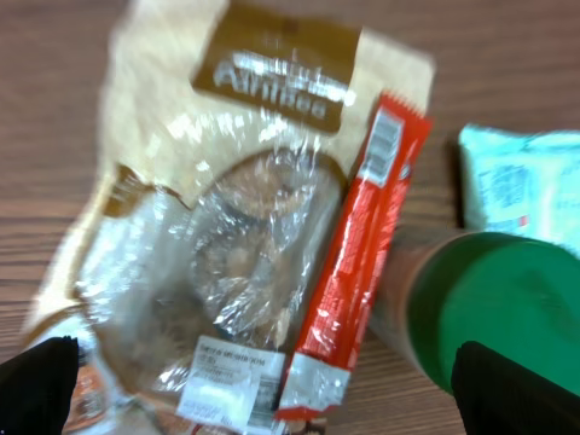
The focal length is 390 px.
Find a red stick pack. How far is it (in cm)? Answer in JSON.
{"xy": [344, 294], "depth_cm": 17.5}
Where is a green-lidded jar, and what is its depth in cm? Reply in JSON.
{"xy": [494, 289], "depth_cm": 13.2}
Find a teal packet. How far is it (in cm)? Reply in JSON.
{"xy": [540, 177], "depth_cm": 19.5}
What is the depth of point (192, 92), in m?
0.17
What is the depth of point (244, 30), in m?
0.19
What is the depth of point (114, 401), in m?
0.18
